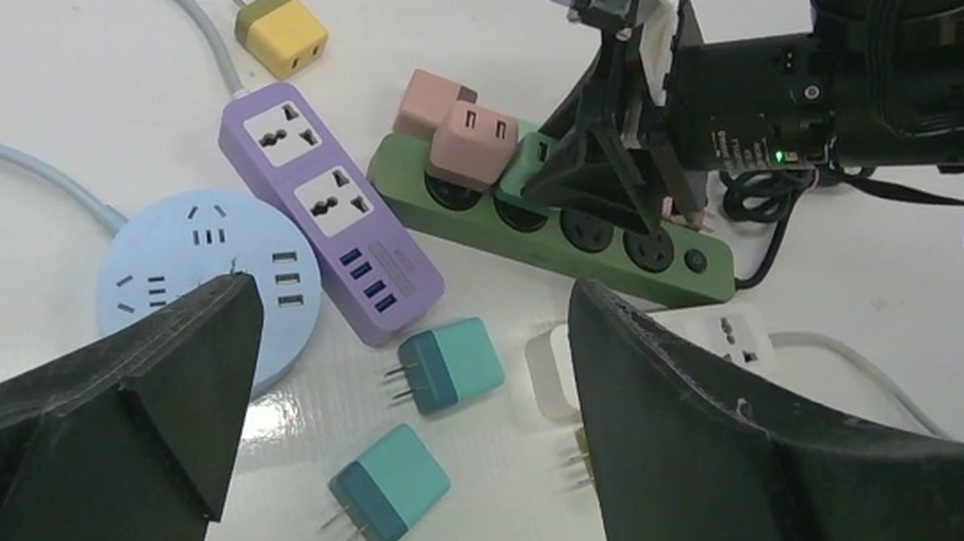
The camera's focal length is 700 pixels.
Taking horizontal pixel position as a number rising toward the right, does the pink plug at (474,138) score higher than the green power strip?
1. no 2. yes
1.
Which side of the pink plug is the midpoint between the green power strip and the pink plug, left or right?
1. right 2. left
1.
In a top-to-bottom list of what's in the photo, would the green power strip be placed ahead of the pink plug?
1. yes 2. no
2.
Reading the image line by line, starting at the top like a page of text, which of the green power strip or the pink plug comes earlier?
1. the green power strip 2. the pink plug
2.
